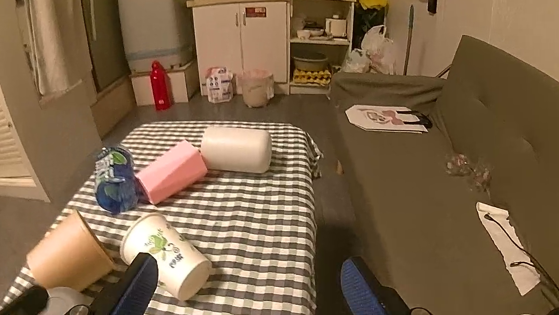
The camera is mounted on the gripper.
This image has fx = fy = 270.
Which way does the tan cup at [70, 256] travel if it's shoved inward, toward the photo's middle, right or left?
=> right
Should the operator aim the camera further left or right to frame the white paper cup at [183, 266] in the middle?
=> left
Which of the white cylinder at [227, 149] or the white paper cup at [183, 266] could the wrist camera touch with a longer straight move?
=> the white cylinder
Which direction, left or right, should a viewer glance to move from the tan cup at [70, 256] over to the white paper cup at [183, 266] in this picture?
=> right
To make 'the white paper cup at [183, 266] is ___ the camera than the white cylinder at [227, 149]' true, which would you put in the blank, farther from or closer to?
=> closer to
